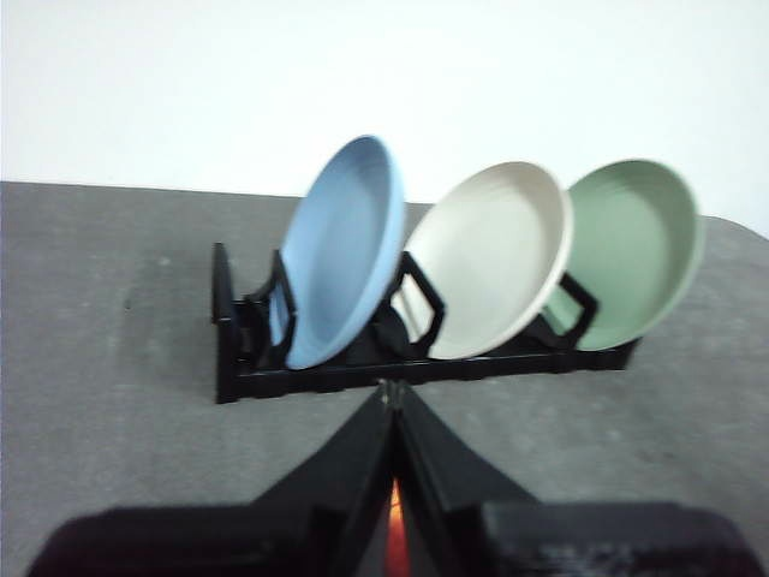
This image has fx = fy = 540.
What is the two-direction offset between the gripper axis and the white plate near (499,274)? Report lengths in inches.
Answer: 3.9 in to the right; 3.6 in down.
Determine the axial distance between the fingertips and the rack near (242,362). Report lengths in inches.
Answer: 10.9 in.
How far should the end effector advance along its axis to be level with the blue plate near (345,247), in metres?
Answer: 0.343 m.
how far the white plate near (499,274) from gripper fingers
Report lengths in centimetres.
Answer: 38.6 cm.
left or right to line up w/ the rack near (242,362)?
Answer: Left.
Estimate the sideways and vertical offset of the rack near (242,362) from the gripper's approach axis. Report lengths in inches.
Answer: 4.8 in to the left; 5.4 in down.
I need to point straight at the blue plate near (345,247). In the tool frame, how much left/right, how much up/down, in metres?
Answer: 0.042 m to the left; 0.060 m down.
